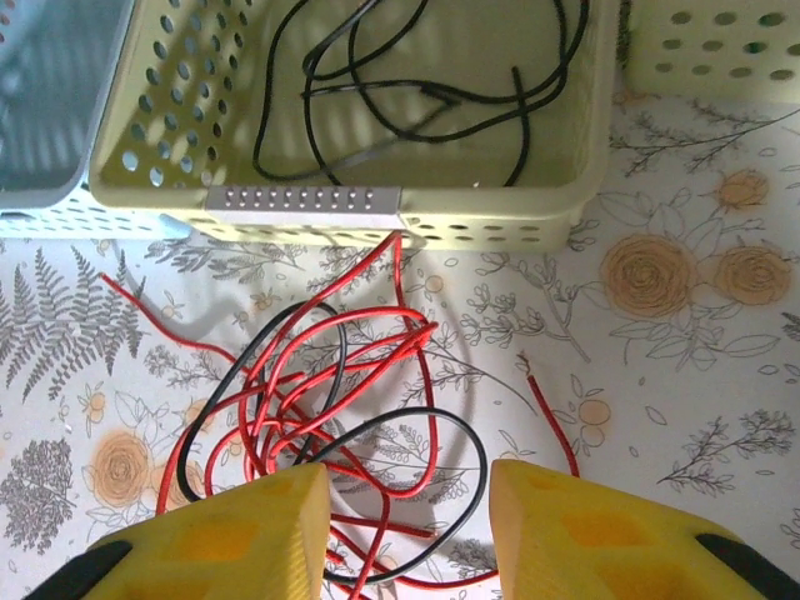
Input: Suppose the photo fades out column by column, beginning on the right. Is the walled pale plastic basket at (173,153) gone before the middle of the picture?
Output: No
Input: If you stood behind the camera looking the way it points, which hand would be on the side of the walled pale plastic basket at (173,153): right or left?
Output: Left
